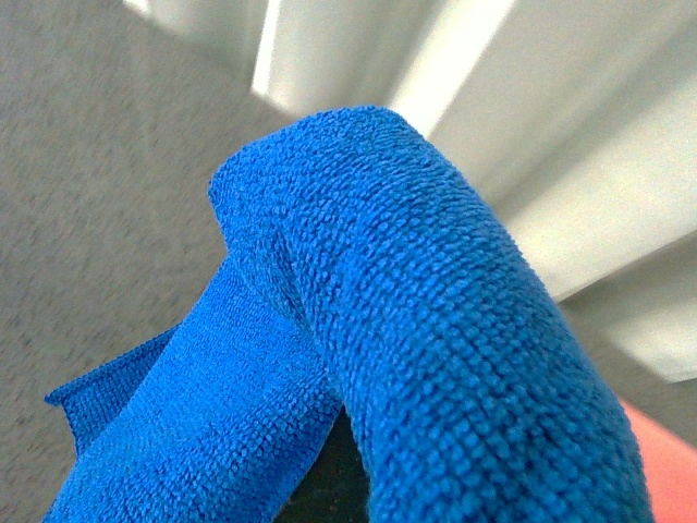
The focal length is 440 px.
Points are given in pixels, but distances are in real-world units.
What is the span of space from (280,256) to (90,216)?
417 mm

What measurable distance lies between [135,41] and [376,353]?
488 millimetres

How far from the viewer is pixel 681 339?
1.226 ft

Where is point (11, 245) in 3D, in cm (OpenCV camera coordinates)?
(-29.4, -1.8, 37.4)

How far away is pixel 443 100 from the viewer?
0.327 m

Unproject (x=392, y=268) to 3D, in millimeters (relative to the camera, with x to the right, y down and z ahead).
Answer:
(6, 0, 63)

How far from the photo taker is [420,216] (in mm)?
66

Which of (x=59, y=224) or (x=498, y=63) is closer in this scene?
(x=498, y=63)

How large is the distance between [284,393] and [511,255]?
54mm

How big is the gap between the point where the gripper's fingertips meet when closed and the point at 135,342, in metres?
0.331

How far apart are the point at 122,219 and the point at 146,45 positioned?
176mm

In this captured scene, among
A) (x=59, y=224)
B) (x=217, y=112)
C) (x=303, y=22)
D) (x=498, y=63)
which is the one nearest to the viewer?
(x=498, y=63)

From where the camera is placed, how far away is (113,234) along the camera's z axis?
414 millimetres

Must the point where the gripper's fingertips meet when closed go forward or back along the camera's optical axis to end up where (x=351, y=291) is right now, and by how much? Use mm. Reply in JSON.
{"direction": "back", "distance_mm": 35}

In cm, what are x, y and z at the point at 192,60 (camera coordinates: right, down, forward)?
(-15.6, -20.6, 42.8)

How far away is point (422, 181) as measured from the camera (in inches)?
2.74

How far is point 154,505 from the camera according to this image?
81 millimetres

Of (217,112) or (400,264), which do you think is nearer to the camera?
(400,264)

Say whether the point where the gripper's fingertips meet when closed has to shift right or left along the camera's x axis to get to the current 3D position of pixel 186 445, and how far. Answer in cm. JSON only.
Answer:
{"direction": "left", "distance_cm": 4.2}

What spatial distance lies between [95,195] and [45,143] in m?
0.080

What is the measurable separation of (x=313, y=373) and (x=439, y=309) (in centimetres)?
4.3

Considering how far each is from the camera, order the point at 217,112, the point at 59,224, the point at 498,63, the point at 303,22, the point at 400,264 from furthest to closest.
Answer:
the point at 217,112
the point at 59,224
the point at 303,22
the point at 498,63
the point at 400,264

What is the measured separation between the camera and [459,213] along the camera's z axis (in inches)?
2.64

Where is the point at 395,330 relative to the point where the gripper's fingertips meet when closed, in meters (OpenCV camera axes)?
(-0.001, -0.014, -0.040)

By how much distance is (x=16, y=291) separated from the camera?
356 mm

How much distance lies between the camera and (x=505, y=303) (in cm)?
6.1

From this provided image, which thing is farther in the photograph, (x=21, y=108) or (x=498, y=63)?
(x=21, y=108)
